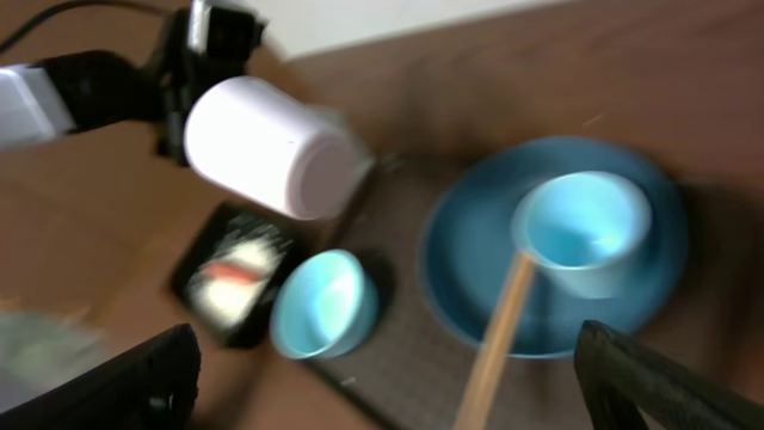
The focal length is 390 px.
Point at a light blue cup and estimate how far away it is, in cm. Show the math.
Position in the image: (327, 302)
Edge pixels: (295, 270), (347, 352)
Span in the image = √((347 - 295)² + (352 - 270)²) = 97 px
Real span ≈ 11.5 cm
Distance from the camera = focal length · real span / span in the image = 390 · 11.5 / 97 = 46.2 cm
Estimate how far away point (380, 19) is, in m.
0.74
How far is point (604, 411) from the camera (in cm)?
8.4
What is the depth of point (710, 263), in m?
0.28
